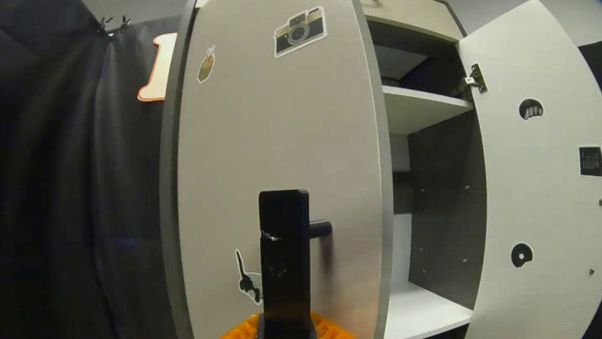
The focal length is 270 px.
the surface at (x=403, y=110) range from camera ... 48.0 cm
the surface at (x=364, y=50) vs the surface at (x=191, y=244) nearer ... the surface at (x=364, y=50)
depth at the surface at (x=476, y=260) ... 39.5 cm
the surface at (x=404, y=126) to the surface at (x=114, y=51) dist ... 102.0 cm
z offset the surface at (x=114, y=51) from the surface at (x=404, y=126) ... 13.8 cm
